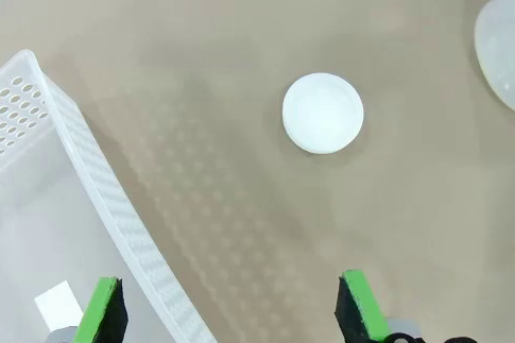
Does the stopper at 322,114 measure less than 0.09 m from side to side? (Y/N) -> Y.
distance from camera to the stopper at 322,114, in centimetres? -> 24.7 cm.
